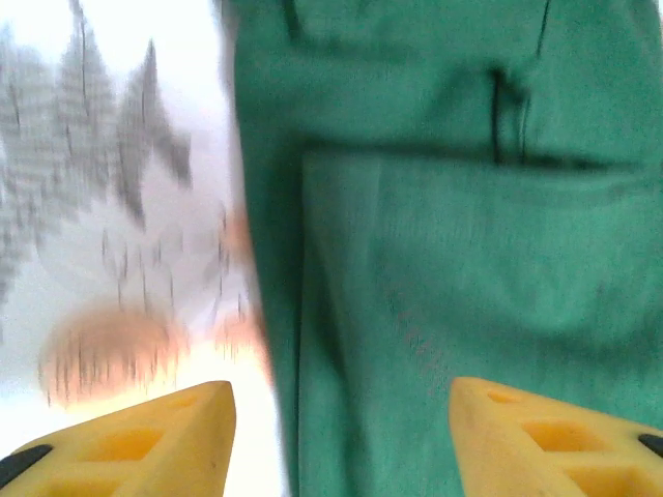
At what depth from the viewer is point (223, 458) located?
8.7cm

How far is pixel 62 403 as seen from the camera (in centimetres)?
11.6

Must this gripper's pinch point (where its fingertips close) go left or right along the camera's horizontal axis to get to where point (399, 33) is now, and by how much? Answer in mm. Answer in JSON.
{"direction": "right", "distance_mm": 23}

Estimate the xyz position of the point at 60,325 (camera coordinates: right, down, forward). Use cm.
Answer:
(-8.1, 2.2, 11.7)

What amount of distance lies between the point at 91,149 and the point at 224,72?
51 mm

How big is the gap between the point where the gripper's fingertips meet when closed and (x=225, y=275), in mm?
63

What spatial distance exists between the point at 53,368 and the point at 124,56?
99 mm

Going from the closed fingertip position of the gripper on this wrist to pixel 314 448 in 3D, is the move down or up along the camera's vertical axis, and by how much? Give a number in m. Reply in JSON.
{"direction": "down", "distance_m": 0.036}

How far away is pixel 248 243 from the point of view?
0.459 ft

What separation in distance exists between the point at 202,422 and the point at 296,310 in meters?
0.071

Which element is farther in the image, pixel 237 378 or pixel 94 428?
pixel 237 378

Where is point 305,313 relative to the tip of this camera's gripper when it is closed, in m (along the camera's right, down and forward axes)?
(-0.012, -0.012, 0.050)

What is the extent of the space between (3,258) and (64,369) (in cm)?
3.6

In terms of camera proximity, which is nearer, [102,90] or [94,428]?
[94,428]

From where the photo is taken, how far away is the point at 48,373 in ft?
0.379

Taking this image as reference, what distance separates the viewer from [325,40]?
0.148m

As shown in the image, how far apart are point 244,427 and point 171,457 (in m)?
0.078

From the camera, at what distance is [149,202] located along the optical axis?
0.422 feet

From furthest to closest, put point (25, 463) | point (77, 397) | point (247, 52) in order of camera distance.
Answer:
1. point (247, 52)
2. point (77, 397)
3. point (25, 463)

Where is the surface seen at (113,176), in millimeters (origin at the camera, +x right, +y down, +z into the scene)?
(-69, -23, 125)

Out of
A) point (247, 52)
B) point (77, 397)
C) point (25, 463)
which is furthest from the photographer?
point (247, 52)

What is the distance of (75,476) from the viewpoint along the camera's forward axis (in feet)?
0.191

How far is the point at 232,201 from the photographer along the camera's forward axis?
13.9cm

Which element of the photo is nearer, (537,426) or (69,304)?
(537,426)

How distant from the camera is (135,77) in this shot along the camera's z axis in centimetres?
12.9

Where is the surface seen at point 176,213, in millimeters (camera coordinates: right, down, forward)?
(-52, -12, 132)

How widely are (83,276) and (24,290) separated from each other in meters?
0.015
